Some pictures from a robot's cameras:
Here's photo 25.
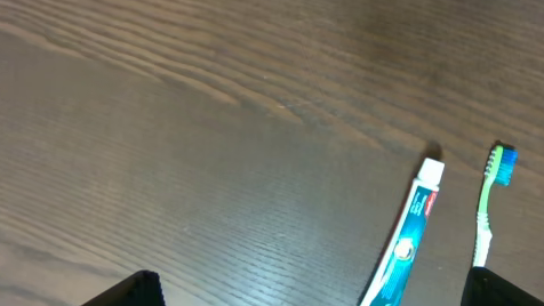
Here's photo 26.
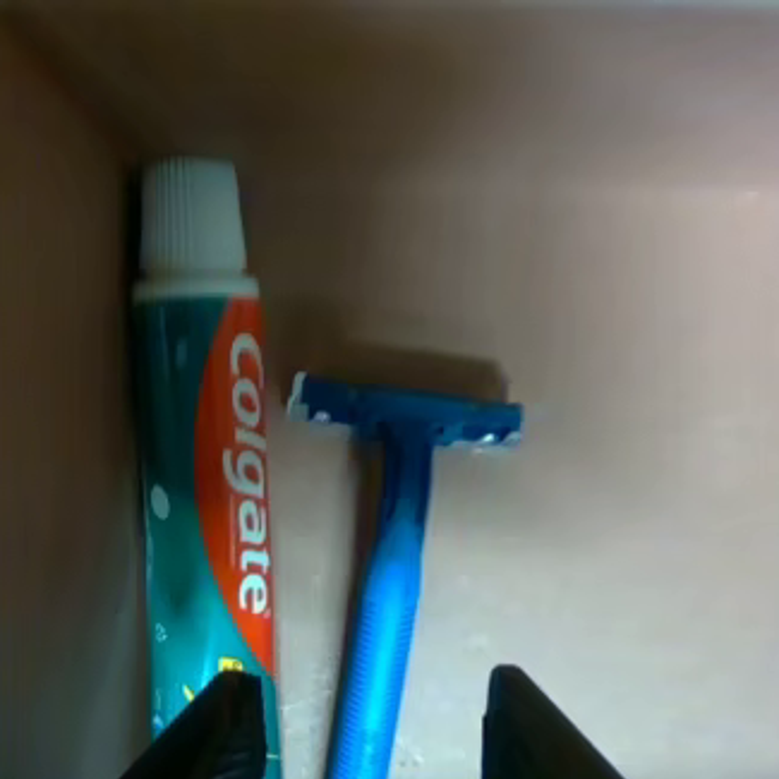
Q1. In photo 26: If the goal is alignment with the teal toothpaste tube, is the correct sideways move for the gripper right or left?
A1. Left

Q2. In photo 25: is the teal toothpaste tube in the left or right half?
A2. Right

